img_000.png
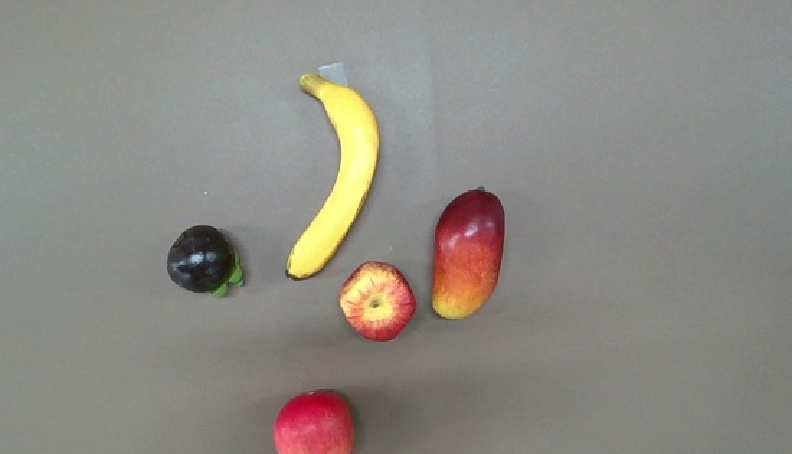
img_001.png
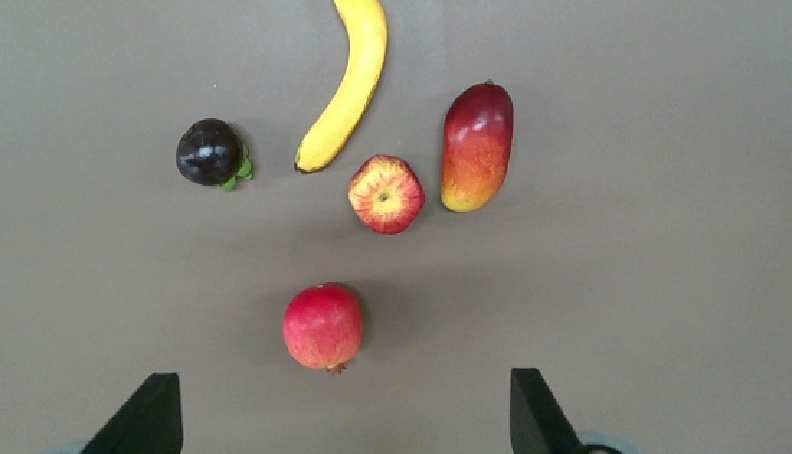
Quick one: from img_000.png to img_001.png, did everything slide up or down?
up
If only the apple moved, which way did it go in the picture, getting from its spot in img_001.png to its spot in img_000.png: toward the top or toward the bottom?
toward the bottom
